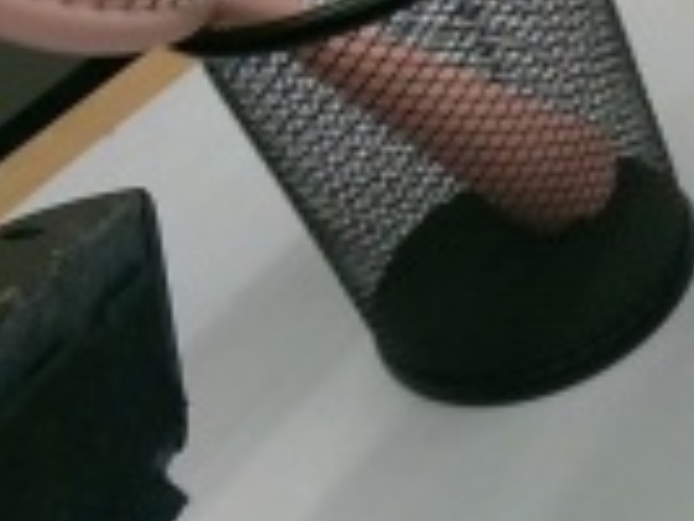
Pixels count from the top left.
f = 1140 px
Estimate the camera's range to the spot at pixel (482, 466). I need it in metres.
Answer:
The spot at pixel (482, 466) sits about 0.237 metres away.
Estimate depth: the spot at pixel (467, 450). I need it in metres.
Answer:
Somewhere near 0.243 metres.
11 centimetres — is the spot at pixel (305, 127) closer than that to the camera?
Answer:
No.
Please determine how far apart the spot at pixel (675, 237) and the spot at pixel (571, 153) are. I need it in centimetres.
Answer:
I get 4.3 centimetres.
